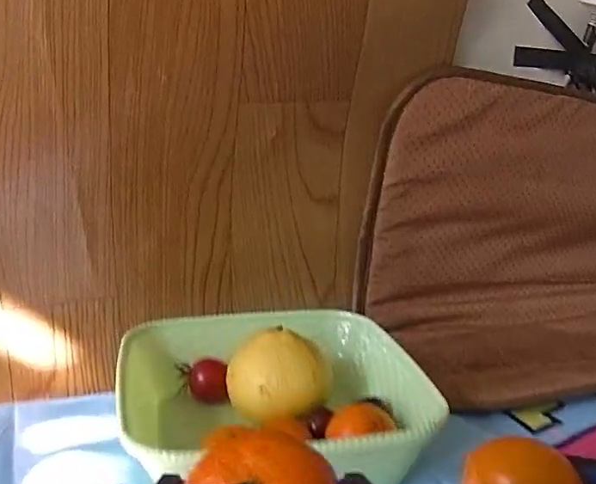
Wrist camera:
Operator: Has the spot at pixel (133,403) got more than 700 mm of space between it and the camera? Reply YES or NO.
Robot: NO
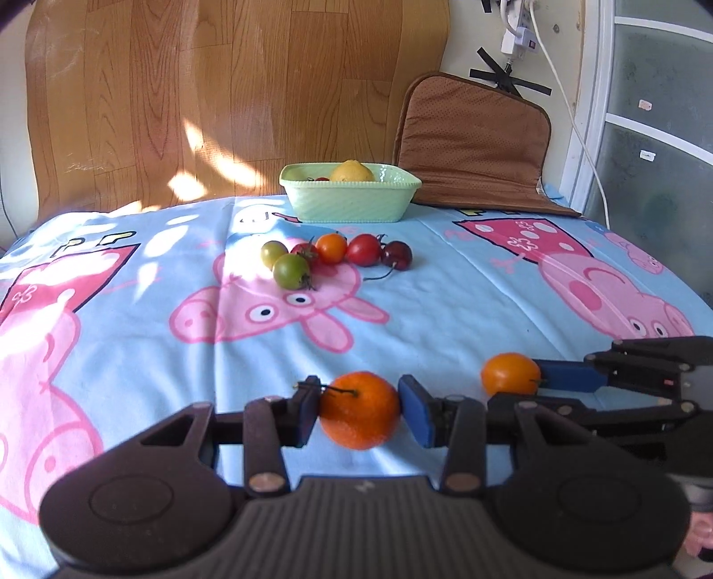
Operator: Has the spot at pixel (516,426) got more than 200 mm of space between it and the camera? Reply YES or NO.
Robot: NO
